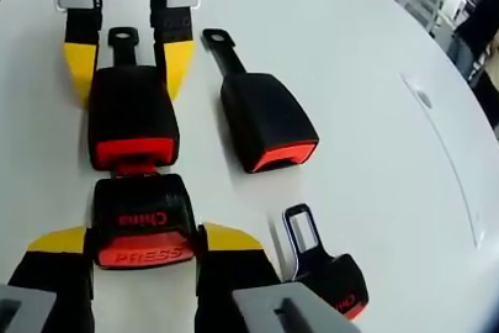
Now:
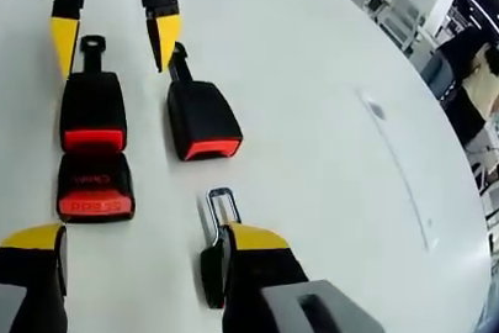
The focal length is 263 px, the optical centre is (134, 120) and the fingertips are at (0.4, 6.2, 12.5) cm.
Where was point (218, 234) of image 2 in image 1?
[298, 261]
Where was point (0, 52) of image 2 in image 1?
[12, 54]
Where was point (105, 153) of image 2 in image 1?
[152, 172]
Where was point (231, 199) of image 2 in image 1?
[309, 217]
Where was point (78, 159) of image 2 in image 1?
[118, 184]
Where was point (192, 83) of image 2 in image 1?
[250, 75]
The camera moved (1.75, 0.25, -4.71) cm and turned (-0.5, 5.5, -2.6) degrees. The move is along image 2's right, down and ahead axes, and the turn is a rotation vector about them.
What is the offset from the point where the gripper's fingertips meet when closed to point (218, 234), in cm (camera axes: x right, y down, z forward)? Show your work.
Match in image 1: (298, 261)
Lens distortion: too large to triangulate
Depth ≈ 17.0 cm
Right of the camera ≈ 6.1 cm
Down from the camera ≈ 8.2 cm
From the fingertips = (right, down, depth) − fingertips = (6.1, 8.2, 17.0) − (0.4, 6.2, 12.5) = (5.7, 2.0, 4.5) cm
Would the fingertips close on that exact spot? no
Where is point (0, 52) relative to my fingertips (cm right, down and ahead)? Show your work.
Match in image 1: (12, 54)
Lens distortion: too large to triangulate
Depth ≈ 27.4 cm
Right of the camera ≈ -15.9 cm
Down from the camera ≈ -8.0 cm
From the fingertips = (right, down, depth) − fingertips = (-15.9, -8.0, 27.4) − (0.4, 6.2, 12.5) = (-16.3, -14.2, 14.9) cm
Would the fingertips close on that exact spot? no
